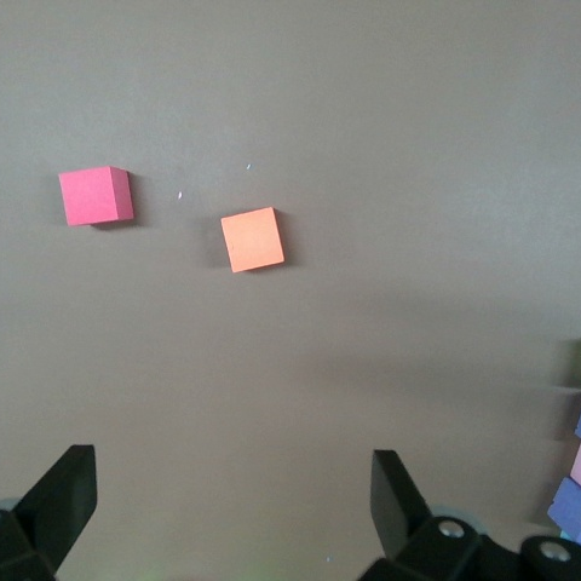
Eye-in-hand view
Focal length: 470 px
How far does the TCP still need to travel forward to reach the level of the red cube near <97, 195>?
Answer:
36.7cm
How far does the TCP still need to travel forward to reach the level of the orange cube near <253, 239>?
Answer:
36.5cm
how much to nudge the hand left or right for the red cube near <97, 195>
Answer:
left 17.5cm
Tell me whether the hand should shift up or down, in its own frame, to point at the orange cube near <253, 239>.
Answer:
up
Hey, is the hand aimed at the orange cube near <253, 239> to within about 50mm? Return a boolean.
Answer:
false
